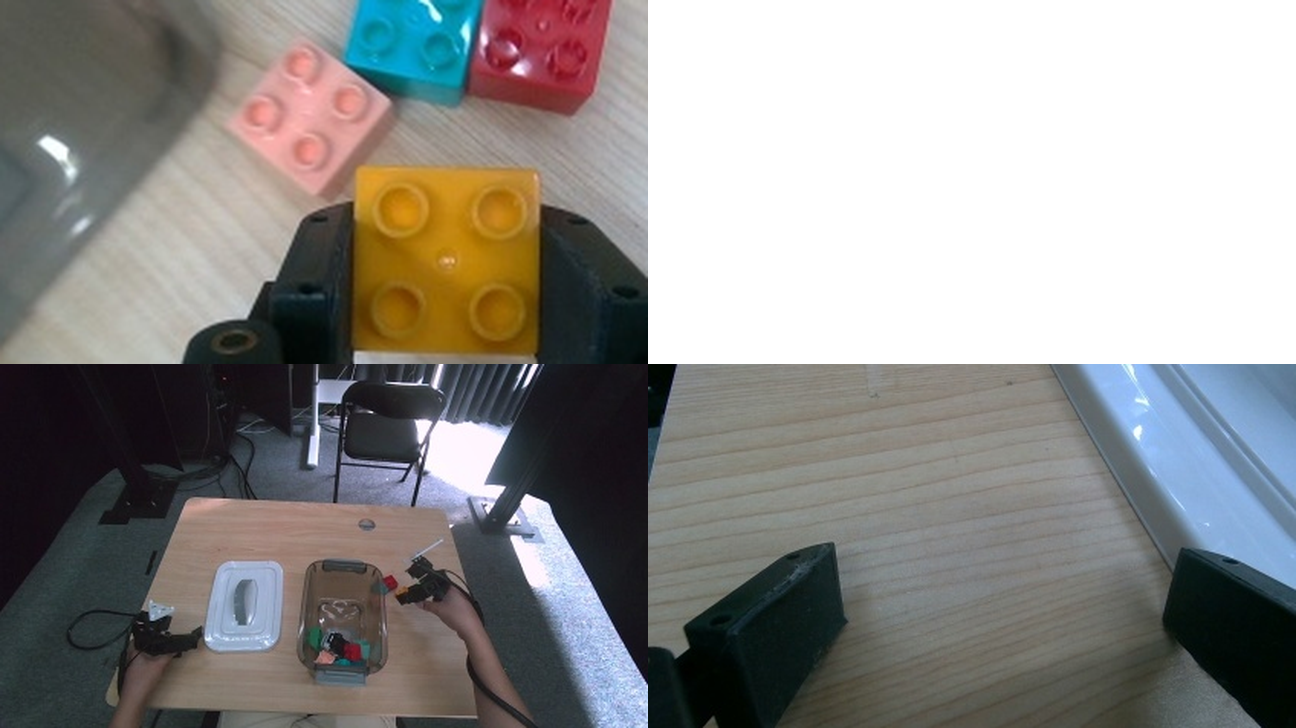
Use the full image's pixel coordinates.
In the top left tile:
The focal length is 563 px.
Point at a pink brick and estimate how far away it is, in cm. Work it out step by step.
Pixel: (311, 114)
Edges: (275, 167), (349, 70)
Size in pixels = sqrt((349 - 275)^2 + (167 - 70)^2) = 122 px
True size ≈ 3.1 cm
Distance = focal length * true size / size in pixels = 563 * 3.1 / 122 = 14.3 cm
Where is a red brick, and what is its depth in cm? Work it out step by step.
Pixel: (540, 31)
Edges: (480, 25), (601, 48)
Size in pixels = sqrt((601 - 480)^2 + (48 - 25)^2) = 123 px
True size ≈ 3.1 cm
Distance = focal length * true size / size in pixels = 563 * 3.1 / 123 = 14.2 cm
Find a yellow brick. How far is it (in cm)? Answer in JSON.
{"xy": [448, 259], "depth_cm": 10.6}
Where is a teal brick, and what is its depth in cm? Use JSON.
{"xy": [416, 6], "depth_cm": 14.6}
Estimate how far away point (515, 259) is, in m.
0.104
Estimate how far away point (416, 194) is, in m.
0.104
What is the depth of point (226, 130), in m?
0.167
